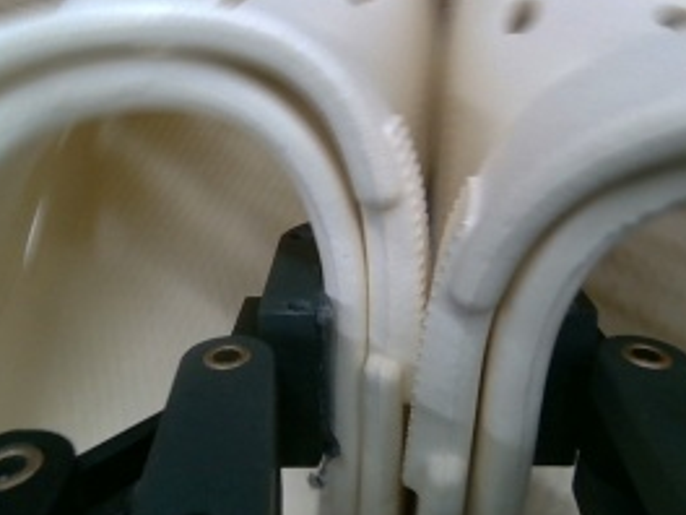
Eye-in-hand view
Comparing how far the spot at x=367, y=235 and the spot at x=92, y=253 are from the camera, the nearer is the spot at x=367, y=235.
The depth of the spot at x=120, y=394 is 16.4cm.
The estimated depth of the spot at x=196, y=89 from the camera is 8.0cm.
A string stretched from the spot at x=635, y=495 to the spot at x=196, y=89 would measure 7.5cm.
